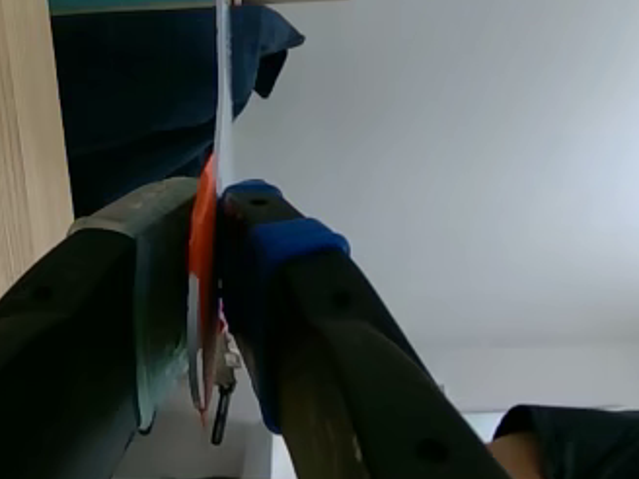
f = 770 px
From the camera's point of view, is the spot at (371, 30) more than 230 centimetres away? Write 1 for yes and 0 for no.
0

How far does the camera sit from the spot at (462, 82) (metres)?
1.32 metres

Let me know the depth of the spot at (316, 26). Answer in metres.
1.20 metres

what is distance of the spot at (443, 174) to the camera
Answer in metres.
1.55 metres

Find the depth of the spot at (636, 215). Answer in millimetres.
1679 millimetres

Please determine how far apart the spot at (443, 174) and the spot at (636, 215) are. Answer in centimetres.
46 centimetres

